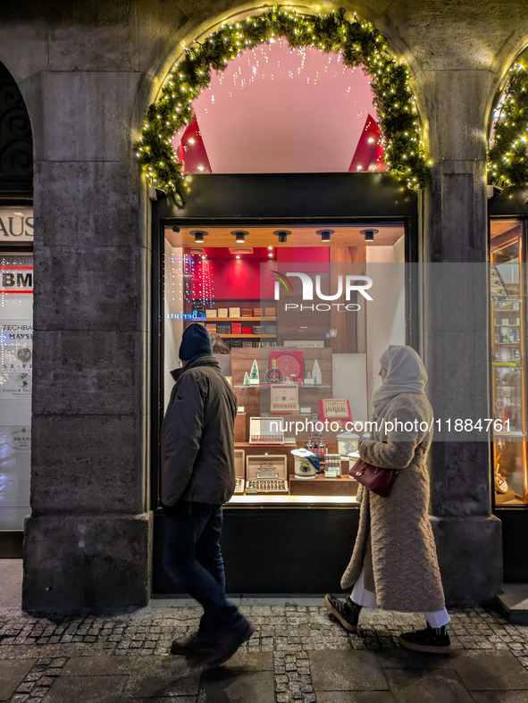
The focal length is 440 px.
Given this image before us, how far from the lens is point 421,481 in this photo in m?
2.99

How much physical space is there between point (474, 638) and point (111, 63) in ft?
17.6

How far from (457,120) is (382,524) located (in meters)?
3.44

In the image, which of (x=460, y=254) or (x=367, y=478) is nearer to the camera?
(x=367, y=478)

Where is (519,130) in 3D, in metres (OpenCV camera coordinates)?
(2.21, -1.91, 3.78)

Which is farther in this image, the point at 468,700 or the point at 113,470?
the point at 113,470

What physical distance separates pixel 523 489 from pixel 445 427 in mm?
1260

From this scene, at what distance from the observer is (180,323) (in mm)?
4168

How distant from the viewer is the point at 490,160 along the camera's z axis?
387cm

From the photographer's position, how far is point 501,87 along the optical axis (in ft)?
12.9

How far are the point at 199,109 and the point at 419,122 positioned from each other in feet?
6.61

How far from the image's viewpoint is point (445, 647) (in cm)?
292

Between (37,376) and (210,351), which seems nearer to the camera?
(210,351)

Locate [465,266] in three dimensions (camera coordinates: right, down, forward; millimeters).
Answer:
(1739, -734, 3777)

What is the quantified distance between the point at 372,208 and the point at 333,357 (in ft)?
4.68

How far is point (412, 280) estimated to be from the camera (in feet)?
12.9

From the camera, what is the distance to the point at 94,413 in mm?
3693

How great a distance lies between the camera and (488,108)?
3855 millimetres

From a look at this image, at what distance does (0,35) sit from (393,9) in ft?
11.3

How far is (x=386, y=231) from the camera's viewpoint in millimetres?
4090

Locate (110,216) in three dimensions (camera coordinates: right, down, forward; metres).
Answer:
(-1.32, -1.16, 3.74)
